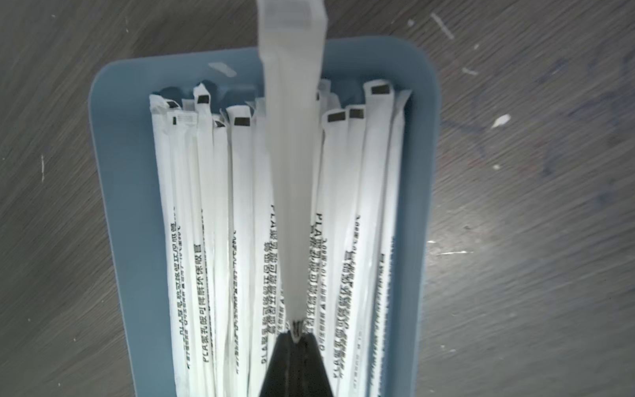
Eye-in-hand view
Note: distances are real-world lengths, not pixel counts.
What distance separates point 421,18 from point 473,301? roughly 15.5 cm
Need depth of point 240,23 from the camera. roughly 15.7 cm
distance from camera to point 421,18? roughly 14.0 cm
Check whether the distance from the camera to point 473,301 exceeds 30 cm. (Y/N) N
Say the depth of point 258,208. roughly 17.0 cm
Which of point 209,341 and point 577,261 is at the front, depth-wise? point 577,261
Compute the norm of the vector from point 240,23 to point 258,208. roughly 10.6 cm
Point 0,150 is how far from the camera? roughly 22.0 cm
